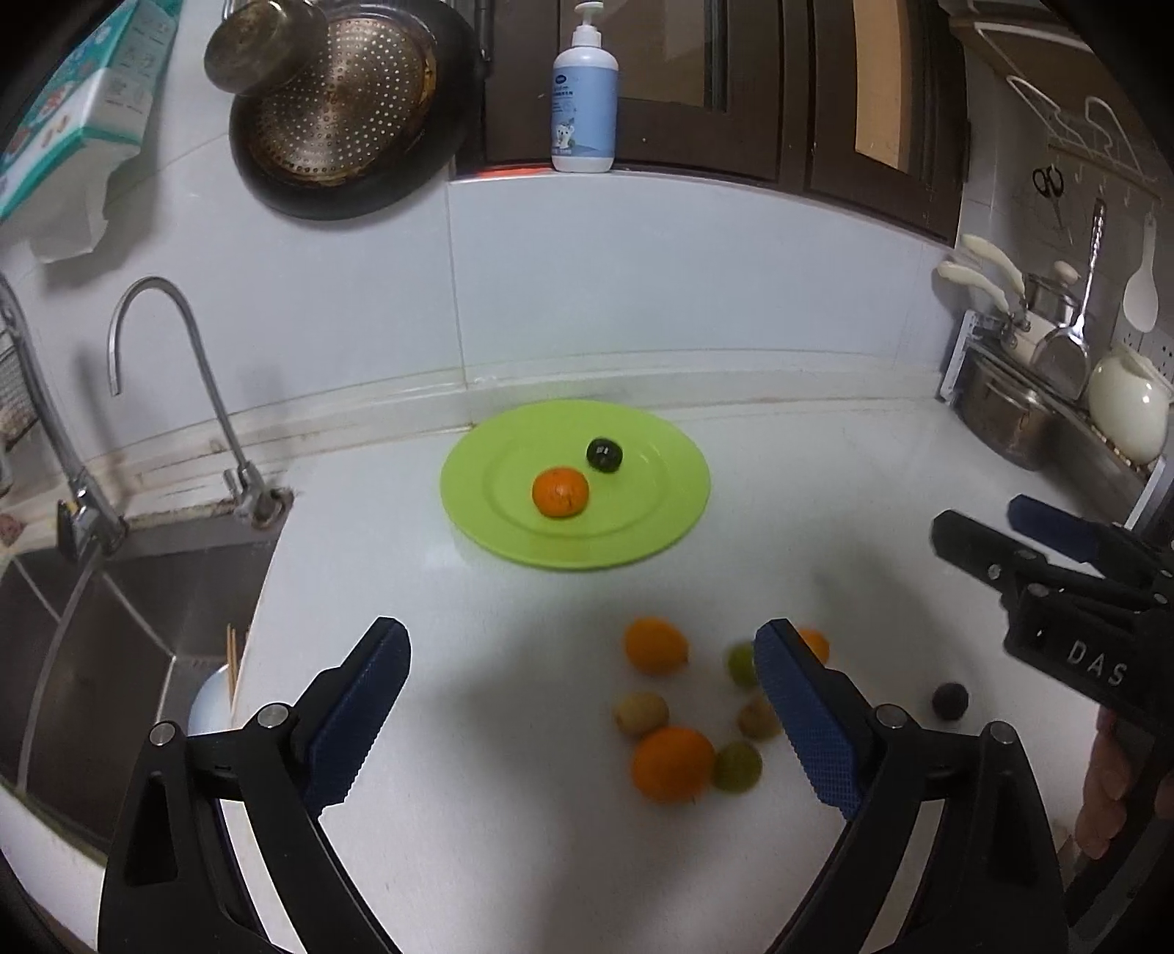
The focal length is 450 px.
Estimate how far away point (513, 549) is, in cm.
29.8
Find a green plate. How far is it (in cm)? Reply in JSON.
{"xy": [653, 528], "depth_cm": 31.8}
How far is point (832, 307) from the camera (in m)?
0.451
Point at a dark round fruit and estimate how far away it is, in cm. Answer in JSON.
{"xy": [604, 454], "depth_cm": 37.1}
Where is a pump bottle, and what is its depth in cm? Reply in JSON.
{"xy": [584, 111], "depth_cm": 28.5}
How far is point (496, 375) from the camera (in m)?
0.433
